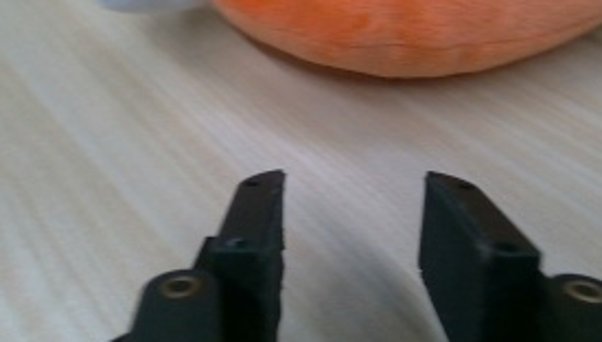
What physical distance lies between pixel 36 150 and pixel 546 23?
0.513ft

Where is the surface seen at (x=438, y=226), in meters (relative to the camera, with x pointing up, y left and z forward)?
(-0.010, -0.025, 0.088)

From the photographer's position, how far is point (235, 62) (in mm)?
164

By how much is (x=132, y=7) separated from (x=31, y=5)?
0.067 metres

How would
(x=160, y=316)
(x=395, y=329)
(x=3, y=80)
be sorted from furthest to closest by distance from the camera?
(x=3, y=80), (x=395, y=329), (x=160, y=316)

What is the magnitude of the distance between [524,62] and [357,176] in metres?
0.069

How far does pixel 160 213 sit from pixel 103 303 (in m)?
0.028

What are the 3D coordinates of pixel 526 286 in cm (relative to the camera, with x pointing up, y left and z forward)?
(-1.7, -3.3, 6.8)

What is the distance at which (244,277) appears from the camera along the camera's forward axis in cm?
7.0

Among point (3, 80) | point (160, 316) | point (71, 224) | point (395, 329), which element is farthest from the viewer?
point (3, 80)

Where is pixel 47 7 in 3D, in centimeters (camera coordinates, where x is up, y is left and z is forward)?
(6.3, 9.9, 18.5)

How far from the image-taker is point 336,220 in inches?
5.24

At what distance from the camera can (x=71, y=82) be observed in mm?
165

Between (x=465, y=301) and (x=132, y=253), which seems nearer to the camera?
(x=465, y=301)

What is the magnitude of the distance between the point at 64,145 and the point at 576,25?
0.515 feet

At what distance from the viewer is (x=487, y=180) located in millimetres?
136

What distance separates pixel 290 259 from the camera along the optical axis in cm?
12.8

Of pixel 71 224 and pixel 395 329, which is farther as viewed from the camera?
pixel 71 224

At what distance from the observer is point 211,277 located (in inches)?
2.73

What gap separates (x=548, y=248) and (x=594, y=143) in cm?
3.8

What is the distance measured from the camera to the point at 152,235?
5.31 inches

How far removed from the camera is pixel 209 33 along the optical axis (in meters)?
0.171

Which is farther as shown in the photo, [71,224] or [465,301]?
[71,224]
